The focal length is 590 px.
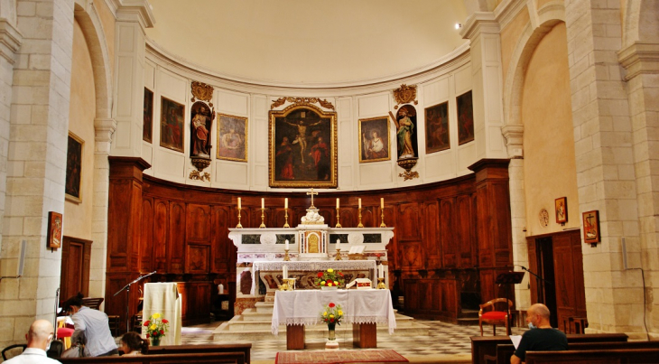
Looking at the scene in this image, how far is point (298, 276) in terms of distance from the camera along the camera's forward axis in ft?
46.5

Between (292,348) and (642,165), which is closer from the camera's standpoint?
(642,165)

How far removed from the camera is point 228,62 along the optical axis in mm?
18266

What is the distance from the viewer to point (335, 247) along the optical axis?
15.9 metres

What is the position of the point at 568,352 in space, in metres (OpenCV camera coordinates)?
(2.20, 1.57, 5.41)

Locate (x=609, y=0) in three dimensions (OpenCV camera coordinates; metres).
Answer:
(4.35, -2.82, 9.12)

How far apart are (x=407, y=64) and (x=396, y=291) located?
7.04m

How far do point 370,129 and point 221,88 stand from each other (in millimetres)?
4809

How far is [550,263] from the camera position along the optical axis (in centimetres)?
1313

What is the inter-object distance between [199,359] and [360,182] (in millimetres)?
13167

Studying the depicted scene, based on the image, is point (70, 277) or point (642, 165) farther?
point (70, 277)

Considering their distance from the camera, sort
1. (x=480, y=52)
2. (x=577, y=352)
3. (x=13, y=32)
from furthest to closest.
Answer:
(x=480, y=52), (x=13, y=32), (x=577, y=352)

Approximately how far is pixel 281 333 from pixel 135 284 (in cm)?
369

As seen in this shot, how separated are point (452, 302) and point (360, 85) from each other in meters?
7.63

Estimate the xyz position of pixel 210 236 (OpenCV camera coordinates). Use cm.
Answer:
(-343, 156, 1695)

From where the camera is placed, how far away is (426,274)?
16.8 meters

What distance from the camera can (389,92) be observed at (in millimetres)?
18469

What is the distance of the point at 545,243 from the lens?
13062 millimetres

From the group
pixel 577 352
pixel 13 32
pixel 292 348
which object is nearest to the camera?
pixel 577 352

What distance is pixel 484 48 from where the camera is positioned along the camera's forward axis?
1464cm

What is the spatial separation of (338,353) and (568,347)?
170 inches

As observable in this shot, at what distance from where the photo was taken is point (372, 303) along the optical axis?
10398mm

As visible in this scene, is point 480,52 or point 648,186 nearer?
point 648,186
